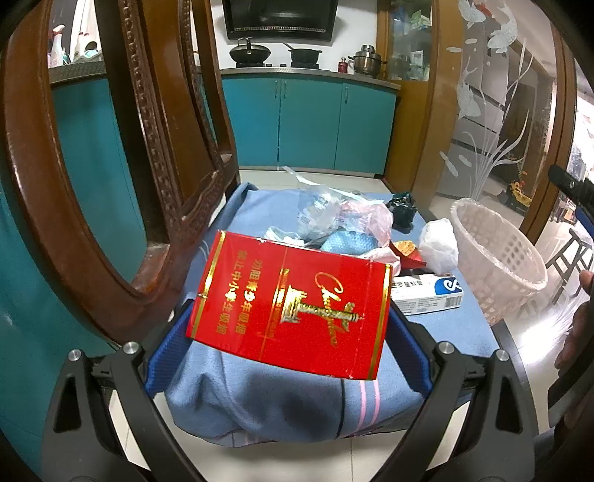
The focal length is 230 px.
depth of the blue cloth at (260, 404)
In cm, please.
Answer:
16.8 cm
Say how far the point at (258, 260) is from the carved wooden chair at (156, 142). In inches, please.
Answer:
6.3 in
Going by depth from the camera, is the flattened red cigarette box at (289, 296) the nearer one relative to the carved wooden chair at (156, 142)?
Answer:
yes
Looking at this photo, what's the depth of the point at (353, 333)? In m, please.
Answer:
0.086 m
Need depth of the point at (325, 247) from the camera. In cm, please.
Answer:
29.6 cm
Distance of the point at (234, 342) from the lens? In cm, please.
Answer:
8.5 cm
